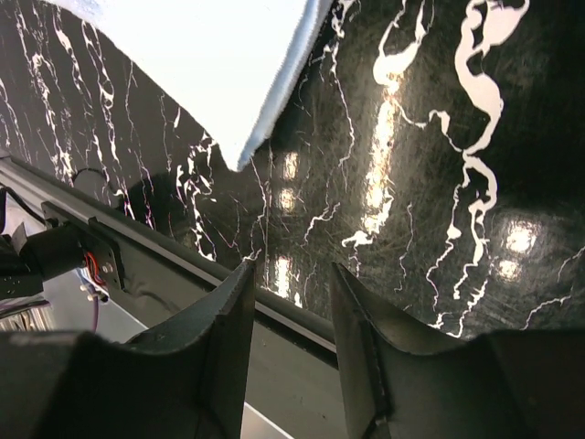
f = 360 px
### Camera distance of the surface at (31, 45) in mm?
About 398 mm

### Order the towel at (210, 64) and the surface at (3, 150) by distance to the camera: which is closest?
The towel at (210, 64)

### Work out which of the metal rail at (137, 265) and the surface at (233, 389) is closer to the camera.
The surface at (233, 389)

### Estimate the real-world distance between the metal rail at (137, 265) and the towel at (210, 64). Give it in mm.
About 281 mm

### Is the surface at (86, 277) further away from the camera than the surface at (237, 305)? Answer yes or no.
Yes

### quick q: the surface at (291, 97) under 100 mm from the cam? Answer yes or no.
No

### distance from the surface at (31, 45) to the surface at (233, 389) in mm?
About 479 mm

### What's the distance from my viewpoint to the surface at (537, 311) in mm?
About 179 mm

